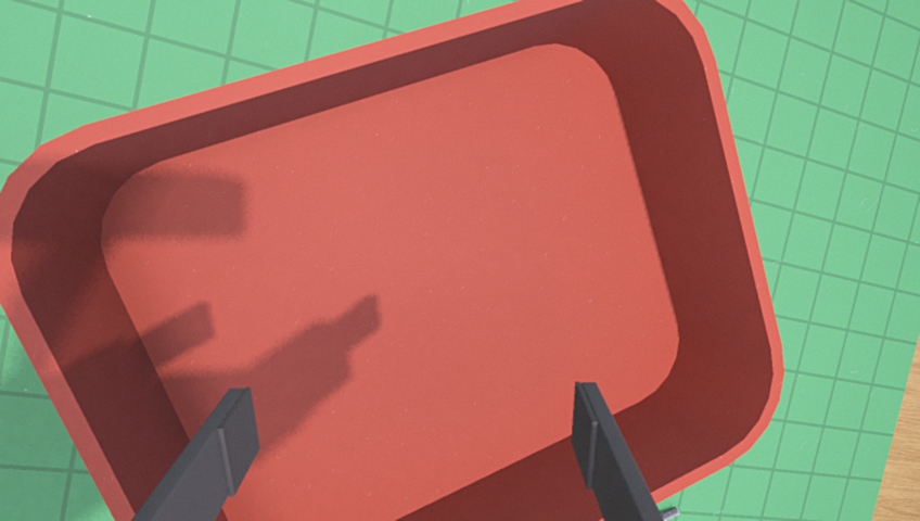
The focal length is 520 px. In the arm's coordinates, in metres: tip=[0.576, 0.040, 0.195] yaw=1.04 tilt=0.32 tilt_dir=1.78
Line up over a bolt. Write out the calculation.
Bolt: pixel (669, 513)
Where the gripper would land: (363, 294)
Offset right in the image ≈ 0.201 m
Offset up in the image ≈ -0.161 m
Image right, in the arm's axes = (cos(yaw), sin(yaw)) = (cos(1.04), sin(1.04)) = (0.506, 0.862)
Image up, in the arm's axes = (-sin(yaw), cos(yaw)) = (-0.862, 0.506)
Move = offset right × image right + offset up × image up = 0.201 × (0.506, 0.862) + (-0.161) × (-0.862, 0.506) = (0.240, 0.092) m
Goal = tip + move = (0.576, 0.040) + (0.240, 0.092) = (0.816, 0.132) m
Distance to move = √(0.240² + 0.092²) = 0.257 m
Lined up before the move (within 0.02 m)? 0.257 ≥ 0.02, so no
